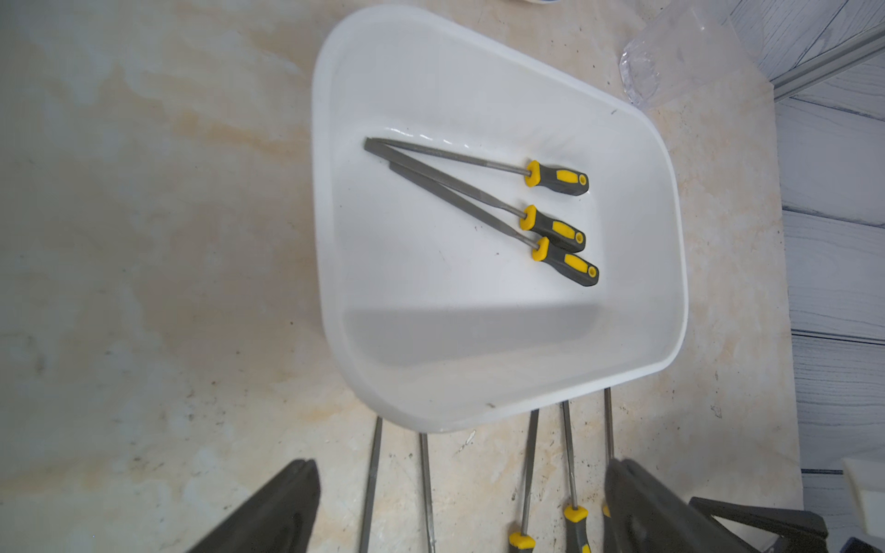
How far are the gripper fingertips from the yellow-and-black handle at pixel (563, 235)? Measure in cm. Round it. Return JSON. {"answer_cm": 18}
